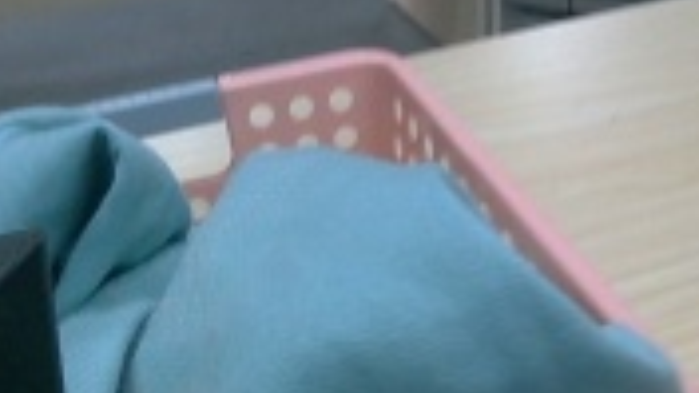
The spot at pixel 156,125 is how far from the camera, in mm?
308 millimeters
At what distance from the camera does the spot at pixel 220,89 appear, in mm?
309 millimeters
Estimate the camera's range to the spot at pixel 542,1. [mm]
2149 millimeters
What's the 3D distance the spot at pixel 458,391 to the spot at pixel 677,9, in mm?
477 millimeters
